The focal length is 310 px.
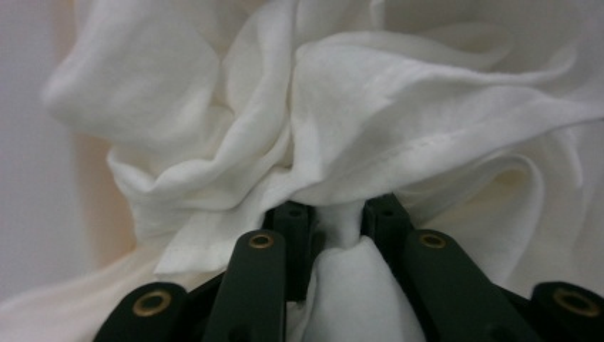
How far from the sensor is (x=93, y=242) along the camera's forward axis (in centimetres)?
18.3

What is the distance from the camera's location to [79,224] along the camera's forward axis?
188 millimetres

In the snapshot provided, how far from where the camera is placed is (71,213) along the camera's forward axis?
19.1cm

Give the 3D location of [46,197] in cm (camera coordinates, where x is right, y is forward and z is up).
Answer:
(-16.3, 19.5, -1.7)

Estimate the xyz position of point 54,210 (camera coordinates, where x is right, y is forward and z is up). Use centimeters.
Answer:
(-15.4, 19.1, -2.4)

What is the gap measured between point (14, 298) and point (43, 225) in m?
0.042

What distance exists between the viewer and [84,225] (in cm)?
18.8

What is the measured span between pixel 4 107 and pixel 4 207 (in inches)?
3.13

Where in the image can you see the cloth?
[342, 134]

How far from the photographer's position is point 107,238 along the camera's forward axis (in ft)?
0.606

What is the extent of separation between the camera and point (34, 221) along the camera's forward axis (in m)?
0.187

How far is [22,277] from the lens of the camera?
16.9cm

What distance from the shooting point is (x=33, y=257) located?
176 mm
